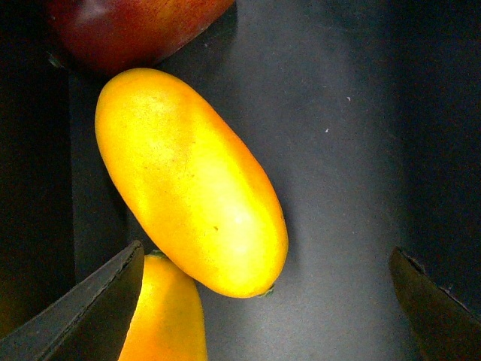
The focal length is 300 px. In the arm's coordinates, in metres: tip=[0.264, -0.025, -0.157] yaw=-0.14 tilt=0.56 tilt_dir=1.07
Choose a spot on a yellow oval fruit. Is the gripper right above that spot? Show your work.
Yellow oval fruit: pixel (191, 182)
Where the gripper would land: (252, 242)
Error right in the picture ≈ -0.023 m
Error up in the picture ≈ 0.023 m
Picture right, in the arm's axes = (cos(yaw), sin(yaw)) = (cos(-0.14), sin(-0.14)) = (0.990, -0.140)
Picture up, in the arm's axes = (-sin(yaw), cos(yaw)) = (0.140, 0.990)
Move = error right · picture right + error up · picture up = -0.023 · (0.990, -0.140) + 0.023 · (0.140, 0.990) = (-0.020, 0.026) m
New position = tip + move = (0.264, -0.025) + (-0.020, 0.026) = (0.244, 0.001) m
Length of the move = √((-0.020)² + 0.026²) = 0.033 m
Lined up (within 0.02 m)? 0.033 ≥ 0.02, so no
